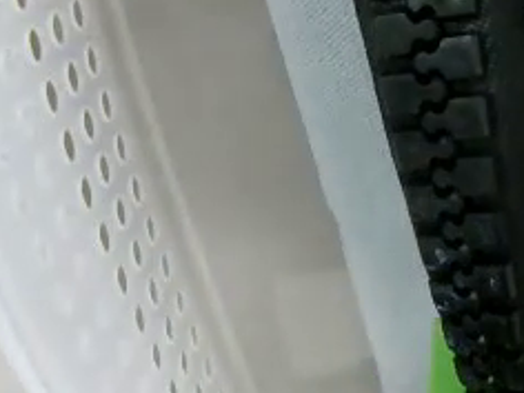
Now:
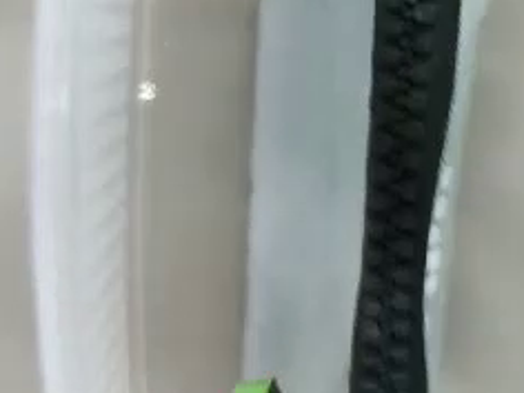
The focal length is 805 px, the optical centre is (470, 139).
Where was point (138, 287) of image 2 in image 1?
[233, 348]
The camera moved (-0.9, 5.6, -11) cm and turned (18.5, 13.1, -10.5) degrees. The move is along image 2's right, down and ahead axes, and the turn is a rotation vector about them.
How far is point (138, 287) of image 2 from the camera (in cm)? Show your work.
Same point in image 1: (233, 348)
Lens distortion: too large to triangulate
Estimated depth: about 29.2 cm
